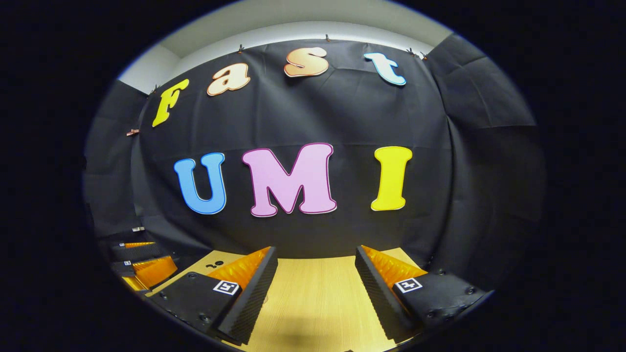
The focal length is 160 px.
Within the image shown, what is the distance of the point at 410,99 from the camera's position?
54.8 centimetres

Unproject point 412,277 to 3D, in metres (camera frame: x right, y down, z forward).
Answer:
(0.065, 0.073, 0.068)

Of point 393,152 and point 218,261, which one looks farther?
point 218,261

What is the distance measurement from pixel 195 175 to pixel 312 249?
26.42 inches

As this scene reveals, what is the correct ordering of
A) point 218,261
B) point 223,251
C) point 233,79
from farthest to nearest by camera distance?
point 223,251
point 218,261
point 233,79

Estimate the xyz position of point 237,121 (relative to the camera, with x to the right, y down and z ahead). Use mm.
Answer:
(-313, -276, 555)

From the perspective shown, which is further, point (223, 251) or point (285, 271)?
point (223, 251)

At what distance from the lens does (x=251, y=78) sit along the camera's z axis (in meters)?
0.534

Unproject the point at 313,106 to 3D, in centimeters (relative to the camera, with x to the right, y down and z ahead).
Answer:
(0.3, -32.8, 55.8)

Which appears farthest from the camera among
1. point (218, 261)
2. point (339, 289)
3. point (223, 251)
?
point (223, 251)

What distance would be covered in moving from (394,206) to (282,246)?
0.549m

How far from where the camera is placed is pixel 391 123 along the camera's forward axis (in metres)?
0.563

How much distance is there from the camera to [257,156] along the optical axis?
56.8 centimetres

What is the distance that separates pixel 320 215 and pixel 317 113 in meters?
0.459

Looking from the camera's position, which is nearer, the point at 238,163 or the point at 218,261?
the point at 238,163

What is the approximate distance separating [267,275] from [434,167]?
0.804 metres

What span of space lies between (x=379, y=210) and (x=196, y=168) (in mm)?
843

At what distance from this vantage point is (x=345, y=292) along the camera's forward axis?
43.9cm

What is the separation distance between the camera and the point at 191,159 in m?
0.559

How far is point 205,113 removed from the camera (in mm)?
552

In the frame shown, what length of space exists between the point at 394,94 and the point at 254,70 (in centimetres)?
66.8

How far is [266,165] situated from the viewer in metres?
0.574

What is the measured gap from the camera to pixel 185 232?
0.656 meters
